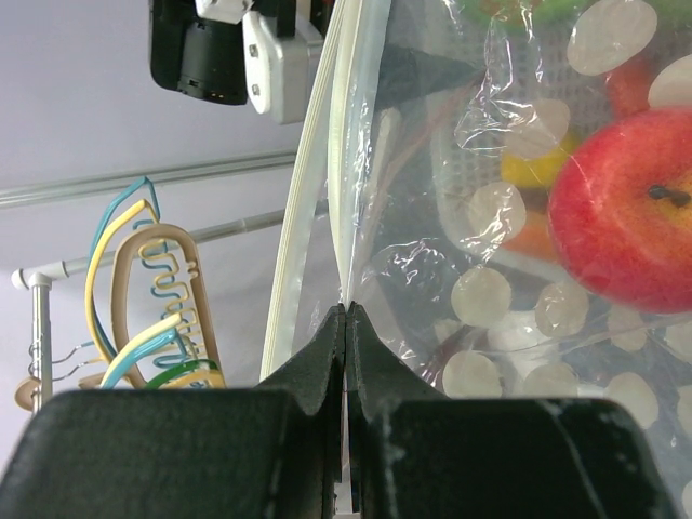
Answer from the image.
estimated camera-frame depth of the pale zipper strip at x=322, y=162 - 14 centimetres
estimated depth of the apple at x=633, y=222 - 19 centimetres
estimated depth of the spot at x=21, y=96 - 67 centimetres
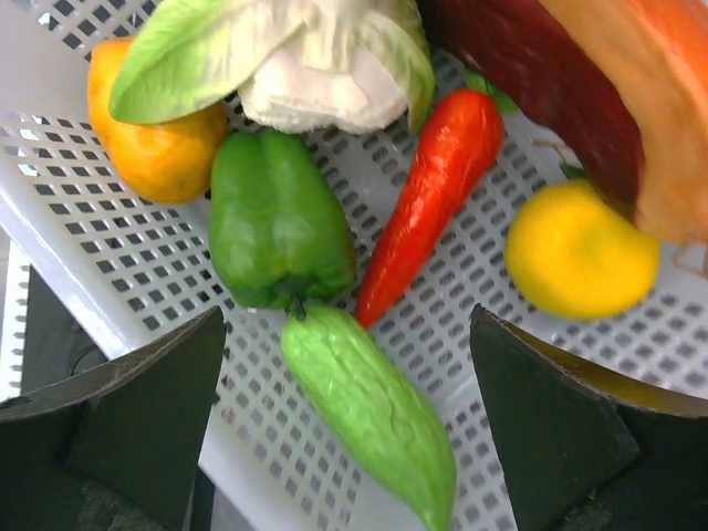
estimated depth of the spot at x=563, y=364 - 10 centimetres
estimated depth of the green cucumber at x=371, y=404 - 21 centimetres
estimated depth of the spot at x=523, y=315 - 26 centimetres
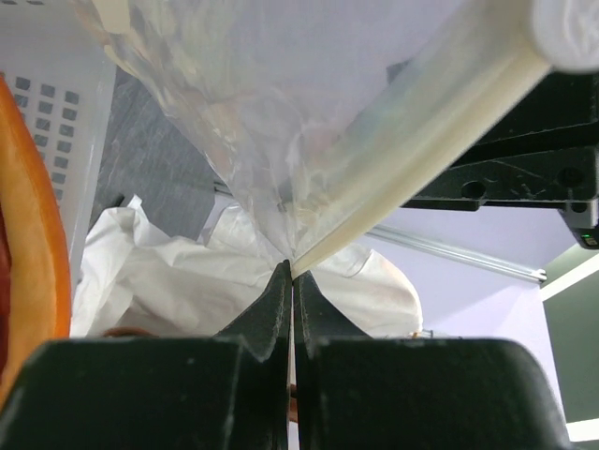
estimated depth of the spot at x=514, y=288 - 96 centimetres
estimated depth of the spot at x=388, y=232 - 100 centimetres
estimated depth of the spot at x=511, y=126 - 13 centimetres
